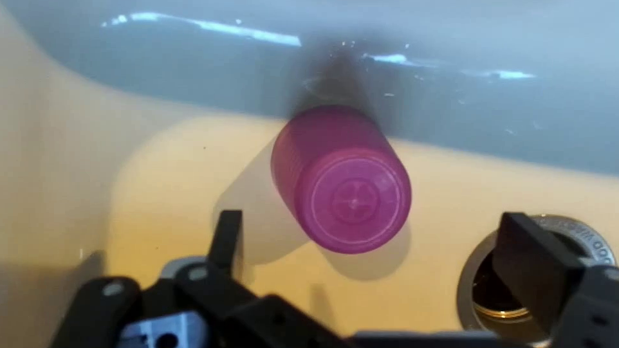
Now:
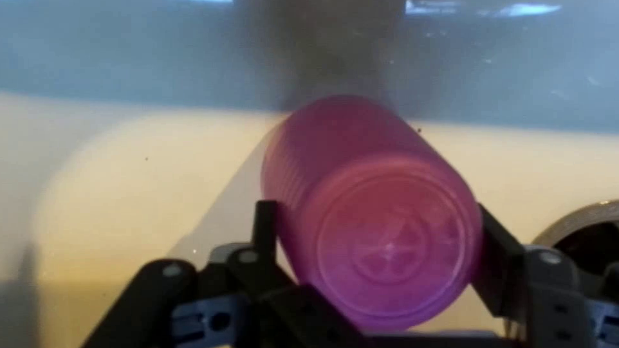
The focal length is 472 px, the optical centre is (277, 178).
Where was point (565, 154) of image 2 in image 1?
[512, 177]
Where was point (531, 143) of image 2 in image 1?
[489, 166]
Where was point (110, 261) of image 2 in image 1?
[164, 223]
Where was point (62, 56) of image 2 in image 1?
[155, 67]
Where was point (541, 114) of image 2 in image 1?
[498, 145]
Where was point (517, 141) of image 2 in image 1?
[478, 164]
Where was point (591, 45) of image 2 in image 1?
[537, 100]
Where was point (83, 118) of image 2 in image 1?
[161, 113]
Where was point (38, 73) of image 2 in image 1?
[134, 77]
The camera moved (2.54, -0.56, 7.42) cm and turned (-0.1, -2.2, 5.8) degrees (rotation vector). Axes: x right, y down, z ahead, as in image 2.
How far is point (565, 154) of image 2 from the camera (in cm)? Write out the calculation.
Same point in image 1: (512, 177)
Lens distortion: small
With the camera's turn undone = (512, 177) rotated by (0.1, 2.2, -5.8) degrees = (534, 151)
Parallax in x = 534 − 565 = -31 px
Pixels from centre = 534 − 277 = 257 px
Depth = (focal length × move right − pixels from centre × move ahead) / parallax = (472 × 2.54 − 257 × 7.42) / (-31) = (1198.88 − 1906.94) / (-31) = -708.06 / (-31) = 22.8 cm
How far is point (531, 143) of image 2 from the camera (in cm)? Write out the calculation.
Same point in image 1: (489, 166)
Lens distortion: small
With the camera's turn undone = (489, 166) rotated by (0.1, 2.2, -5.8) degrees = (509, 142)
Parallax in x = 509 − 531 = -22 px
Pixels from centre = 509 − 277 = 232 px
Depth = (focal length × move right − pixels from centre × move ahead) / parallax = (472 × 2.54 − 232 × 7.42) / (-22) = (1198.88 − 1721.44) / (-22) = -522.56 / (-22) = 23.8 cm
